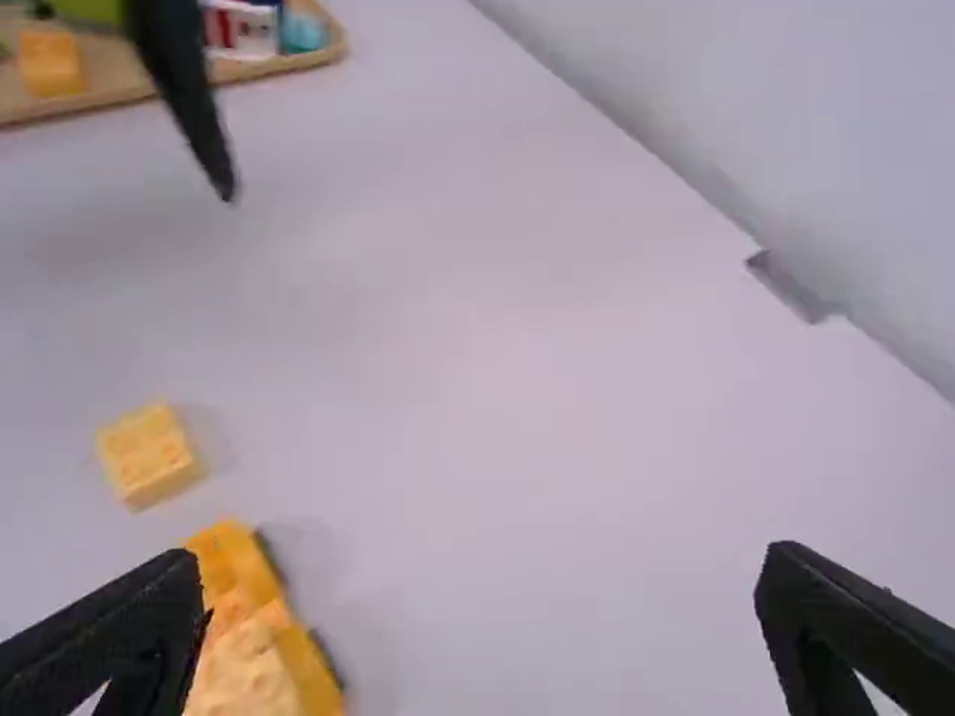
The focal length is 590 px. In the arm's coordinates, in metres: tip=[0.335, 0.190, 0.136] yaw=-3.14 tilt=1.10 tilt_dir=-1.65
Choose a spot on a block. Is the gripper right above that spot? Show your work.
Block: pixel (151, 463)
Spot straight below the gripper: (418, 708)
Offset right in the image ≈ -0.123 m
Offset up in the image ≈ 0.088 m
Image right, in the arm's axes = (cos(yaw), sin(yaw)) = (cos(-3.14), sin(-3.14)) = (-1.000, -0.002)
Image up, in the arm's axes = (-sin(yaw), cos(yaw)) = (0.002, -1.000)
Move = offset right × image right + offset up × image up = -0.123 × (-1.000, -0.002) + 0.088 × (0.002, -1.000) = (0.123, -0.088) m
Target = tip + move = (0.335, 0.190) + (0.123, -0.088) = (0.458, 0.102) m
Length of the move = √(0.123² + (-0.088)²) = 0.151 m
Lined up (within 0.02 m)? 0.151 ≥ 0.02, so no
